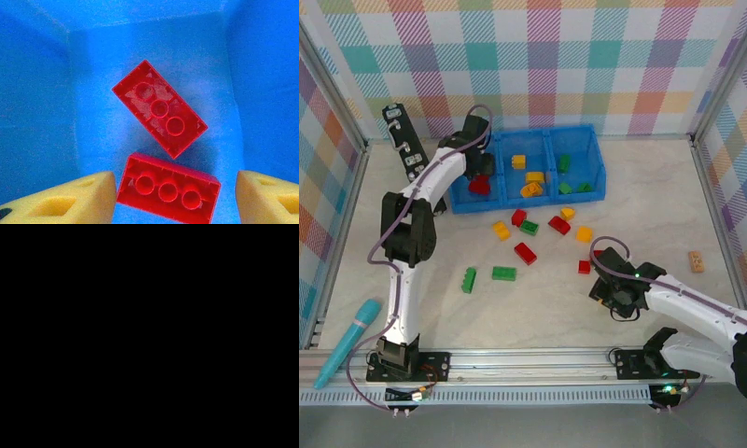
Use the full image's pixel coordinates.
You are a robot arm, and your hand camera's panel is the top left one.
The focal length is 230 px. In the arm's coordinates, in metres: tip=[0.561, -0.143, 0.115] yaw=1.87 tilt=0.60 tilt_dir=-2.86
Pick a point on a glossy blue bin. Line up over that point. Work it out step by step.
Glossy blue bin: at (282, 73)
Where the gripper would land: (174, 163)
Error right in the picture ≈ 0.048 m
Error up in the picture ≈ 0.046 m
Picture right, in the arm's axes = (cos(yaw), sin(yaw)) = (cos(1.87), sin(1.87)) = (-0.295, 0.956)
Picture up, in the arm's axes = (-sin(yaw), cos(yaw)) = (-0.956, -0.295)
Move = error right × picture right + error up × picture up = 0.048 × (-0.295, 0.956) + 0.046 × (-0.956, -0.295) = (-0.058, 0.032) m
Target = tip + move = (0.561, -0.143) + (-0.058, 0.032) = (0.503, -0.111) m
Distance to move = √((-0.058)² + 0.032²) = 0.066 m
Lined up already (within 0.02 m)? 0.066 ≥ 0.02, so no
